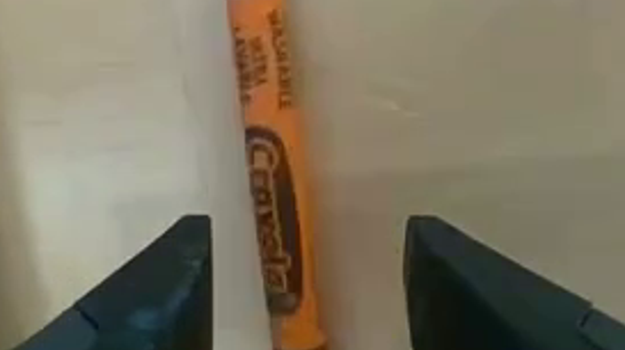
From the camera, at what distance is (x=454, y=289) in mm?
86

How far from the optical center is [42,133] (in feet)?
0.408

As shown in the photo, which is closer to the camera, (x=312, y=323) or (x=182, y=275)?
(x=182, y=275)

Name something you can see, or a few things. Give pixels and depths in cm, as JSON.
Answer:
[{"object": "orange crayon", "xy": [269, 165], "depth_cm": 10.8}]

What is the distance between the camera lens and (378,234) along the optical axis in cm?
11.4

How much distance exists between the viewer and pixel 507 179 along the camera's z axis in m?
0.107

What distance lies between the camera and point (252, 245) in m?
0.119

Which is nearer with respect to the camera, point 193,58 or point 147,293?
point 147,293

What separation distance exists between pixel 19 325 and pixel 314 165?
65mm

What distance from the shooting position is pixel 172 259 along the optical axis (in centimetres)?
8.6

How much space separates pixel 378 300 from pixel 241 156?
0.100ft

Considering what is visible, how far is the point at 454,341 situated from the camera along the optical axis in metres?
0.087

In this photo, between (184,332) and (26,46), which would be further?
(26,46)

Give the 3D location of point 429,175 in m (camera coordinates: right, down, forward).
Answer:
(0.017, 0.000, 0.110)

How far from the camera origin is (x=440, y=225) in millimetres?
102

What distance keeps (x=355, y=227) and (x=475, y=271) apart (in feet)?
0.099

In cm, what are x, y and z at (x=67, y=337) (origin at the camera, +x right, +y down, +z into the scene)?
(-2.2, 1.5, 6.7)

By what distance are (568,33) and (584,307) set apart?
40 mm
